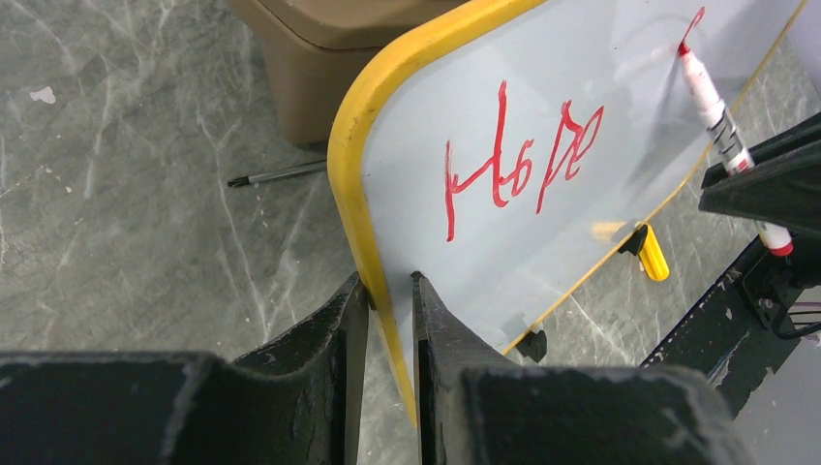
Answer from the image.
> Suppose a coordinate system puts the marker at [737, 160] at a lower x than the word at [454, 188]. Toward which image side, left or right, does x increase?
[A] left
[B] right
[A] left
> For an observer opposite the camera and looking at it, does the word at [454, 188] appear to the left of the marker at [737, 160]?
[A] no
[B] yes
[A] no
